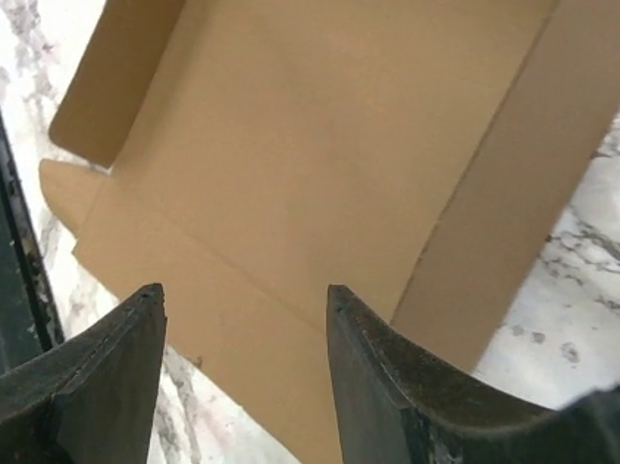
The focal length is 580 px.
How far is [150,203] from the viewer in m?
0.35

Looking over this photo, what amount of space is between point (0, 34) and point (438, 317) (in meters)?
0.46

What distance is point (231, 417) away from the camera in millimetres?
302

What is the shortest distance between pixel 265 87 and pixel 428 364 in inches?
9.49

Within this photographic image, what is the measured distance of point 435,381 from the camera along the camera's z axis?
8.6cm

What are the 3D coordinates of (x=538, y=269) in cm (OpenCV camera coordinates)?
(8.8, 1.4, 22.9)

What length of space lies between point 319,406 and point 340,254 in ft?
0.23

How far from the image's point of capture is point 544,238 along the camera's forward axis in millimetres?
226

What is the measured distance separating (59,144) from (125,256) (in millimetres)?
78

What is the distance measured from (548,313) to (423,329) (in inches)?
2.15

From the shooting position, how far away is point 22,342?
412 mm

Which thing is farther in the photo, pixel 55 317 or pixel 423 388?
pixel 55 317

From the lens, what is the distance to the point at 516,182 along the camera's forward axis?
20.1 centimetres

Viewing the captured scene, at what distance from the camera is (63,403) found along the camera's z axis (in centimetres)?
7.5

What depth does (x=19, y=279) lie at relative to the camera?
0.42 meters

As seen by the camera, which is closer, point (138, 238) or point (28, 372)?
point (28, 372)

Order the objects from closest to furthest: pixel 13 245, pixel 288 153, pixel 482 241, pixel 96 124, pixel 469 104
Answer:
pixel 482 241, pixel 469 104, pixel 288 153, pixel 96 124, pixel 13 245

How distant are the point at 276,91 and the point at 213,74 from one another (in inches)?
1.95

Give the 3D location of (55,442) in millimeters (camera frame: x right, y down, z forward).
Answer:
(-33, 27, 72)

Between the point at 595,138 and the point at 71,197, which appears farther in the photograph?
the point at 71,197

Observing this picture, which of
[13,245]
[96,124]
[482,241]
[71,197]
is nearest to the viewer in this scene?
[482,241]

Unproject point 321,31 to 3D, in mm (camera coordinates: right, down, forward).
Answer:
(5, -102, 293)

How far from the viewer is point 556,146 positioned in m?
0.20
